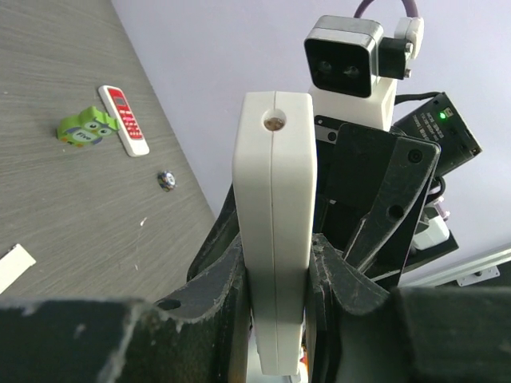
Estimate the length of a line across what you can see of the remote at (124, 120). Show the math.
Physical size ≈ 13.5 cm
Opposite edges: (108, 85), (140, 156)
Size in pixels = sqrt((140 - 108)^2 + (156 - 85)^2) = 78 px
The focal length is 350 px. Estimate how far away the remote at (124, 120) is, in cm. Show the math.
Distance = focal length * physical size / size in pixels = 350 * 13.5 / 78 = 60.6 cm
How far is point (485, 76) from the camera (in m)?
0.785
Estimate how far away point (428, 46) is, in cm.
78.1
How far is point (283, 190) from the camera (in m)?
0.083
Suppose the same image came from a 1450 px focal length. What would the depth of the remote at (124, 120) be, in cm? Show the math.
Distance = focal length * physical size / size in pixels = 1450 * 13.5 / 78 = 251.0 cm
